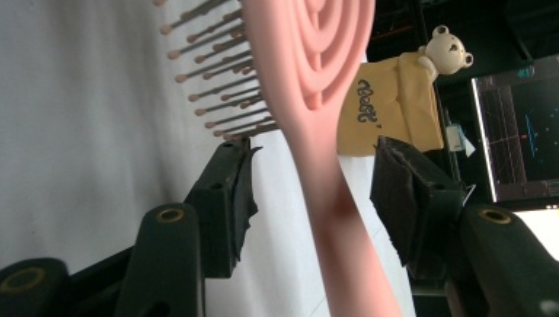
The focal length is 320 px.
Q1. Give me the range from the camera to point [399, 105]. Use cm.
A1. about 21.9 centimetres

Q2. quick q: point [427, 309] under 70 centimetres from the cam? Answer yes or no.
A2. no

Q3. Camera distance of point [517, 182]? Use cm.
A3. about 141.9 centimetres

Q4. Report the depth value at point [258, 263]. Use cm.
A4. about 14.2 centimetres

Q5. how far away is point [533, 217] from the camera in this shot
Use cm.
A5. about 137.9 centimetres

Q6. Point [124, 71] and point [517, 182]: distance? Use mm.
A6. about 1754 millimetres

